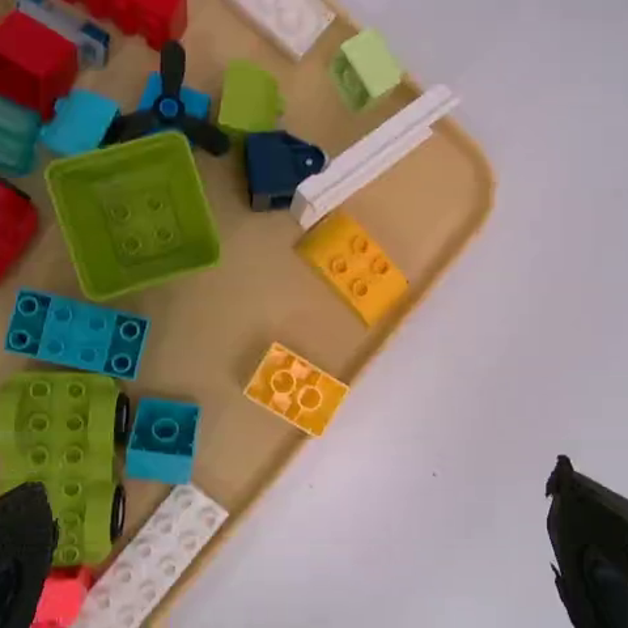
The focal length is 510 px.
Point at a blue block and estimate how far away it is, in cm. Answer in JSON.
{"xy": [59, 330], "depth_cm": 24.5}
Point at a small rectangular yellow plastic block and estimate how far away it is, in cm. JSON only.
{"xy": [297, 391], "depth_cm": 26.8}
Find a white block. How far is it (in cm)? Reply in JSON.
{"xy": [149, 565], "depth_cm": 26.5}
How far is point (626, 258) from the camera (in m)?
0.33
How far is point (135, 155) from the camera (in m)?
0.23
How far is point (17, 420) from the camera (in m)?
0.24
